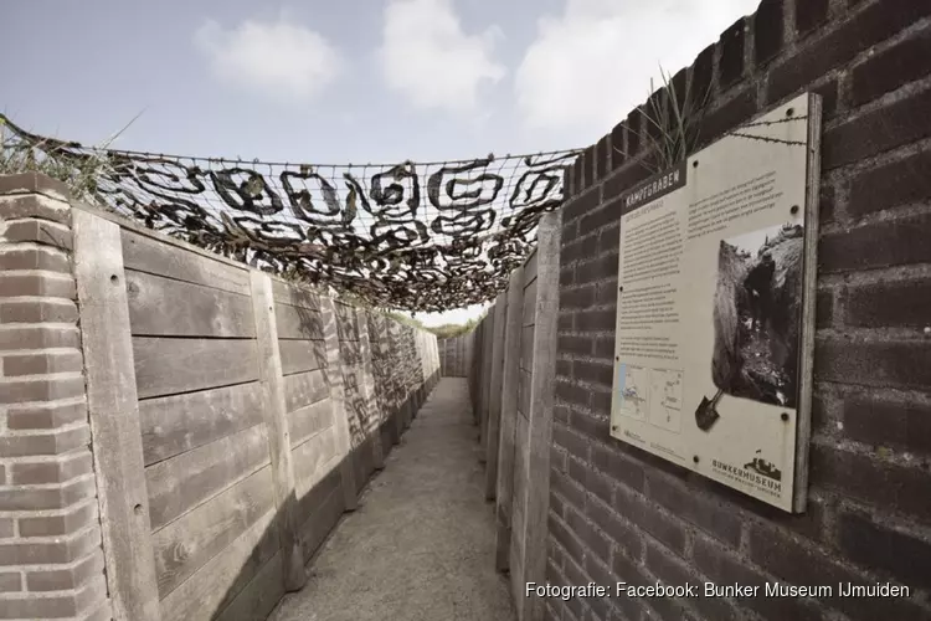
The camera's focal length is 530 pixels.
How much distance lies between pixel <893, 355> and the red brick near <695, 508>, point to point?
1. 38.6 cm
2. 18.8 cm
3. 9.1 cm
4. 4.4 cm
1
closer to camera: pixel <770, 379> or the red brick near <695, 508>?
1. pixel <770, 379>
2. the red brick near <695, 508>
1
If I'm looking through this camera, how far away is pixel <787, 56>?
1. 72.4 cm
2. 112.5 cm
1
distance camera pixel <893, 355>
1. 115.8 cm
2. 28.8 cm
3. 57.8 cm
4. 14.4 cm
3
Estimate the distance from the camera to pixel <771, 162>.
1. 99.7 cm
2. 70.9 cm
3. 140.3 cm
4. 197.4 cm
2
Length of the straight line joining pixel <771, 162> and pixel <787, 56>?
1. 25.2 cm
2. 15.4 cm
2
